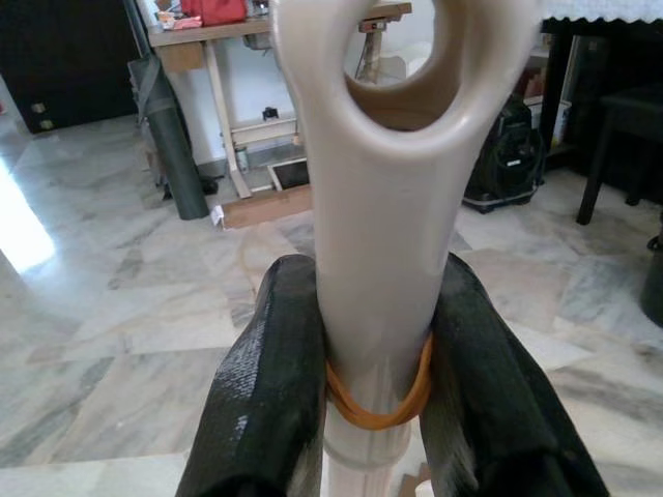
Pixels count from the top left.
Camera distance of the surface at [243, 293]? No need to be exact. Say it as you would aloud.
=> One hundred thirty centimetres
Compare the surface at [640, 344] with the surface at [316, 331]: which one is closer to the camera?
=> The surface at [316, 331]
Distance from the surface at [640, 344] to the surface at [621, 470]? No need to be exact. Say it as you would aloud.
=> Thirty-five centimetres
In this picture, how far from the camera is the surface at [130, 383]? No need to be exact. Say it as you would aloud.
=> One hundred five centimetres
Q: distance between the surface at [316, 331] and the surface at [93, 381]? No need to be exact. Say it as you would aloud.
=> One hundred twenty-two centimetres
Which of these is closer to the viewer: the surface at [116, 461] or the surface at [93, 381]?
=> The surface at [116, 461]
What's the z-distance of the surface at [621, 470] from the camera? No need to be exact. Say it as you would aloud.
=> Eighty-one centimetres
